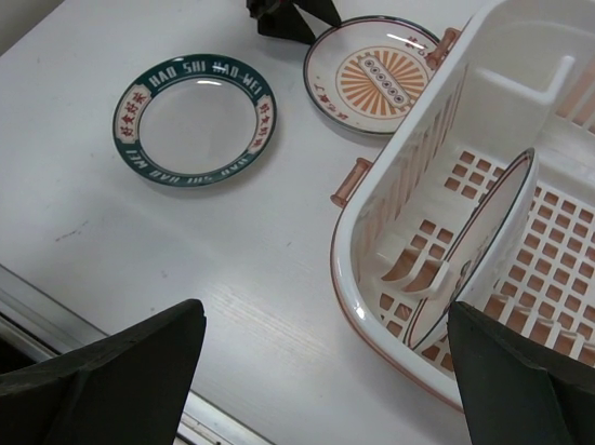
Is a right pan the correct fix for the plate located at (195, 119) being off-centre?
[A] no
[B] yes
A
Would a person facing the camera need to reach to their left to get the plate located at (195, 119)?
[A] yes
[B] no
B
